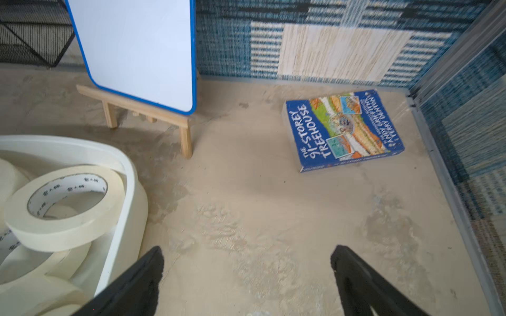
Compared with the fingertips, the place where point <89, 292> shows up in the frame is lower.
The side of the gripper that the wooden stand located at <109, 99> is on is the left.
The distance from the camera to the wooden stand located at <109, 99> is 29.8 centimeters.
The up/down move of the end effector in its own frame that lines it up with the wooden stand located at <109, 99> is 3.5 centimeters up.
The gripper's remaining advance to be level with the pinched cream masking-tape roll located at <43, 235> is 7.9 centimeters.
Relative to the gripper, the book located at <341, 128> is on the right.
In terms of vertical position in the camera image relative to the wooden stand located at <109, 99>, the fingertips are further down.
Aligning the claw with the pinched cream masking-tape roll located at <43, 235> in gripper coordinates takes 23.8 centimeters to the left and 7.8 centimeters down.
